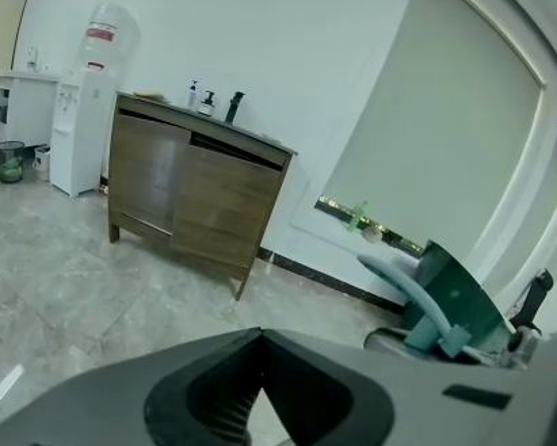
Seen from the camera, point [81, 260] lies at a depth of 28.2 inches.
Looking at point [422, 121] and point [254, 140], what sits nearer the lens is point [254, 140].
The depth of point [273, 132] is 44.7 inches.
Point [332, 121] is at a depth of 43.3 inches.
From the look of it, point [229, 237] is 33.5 inches from the camera.
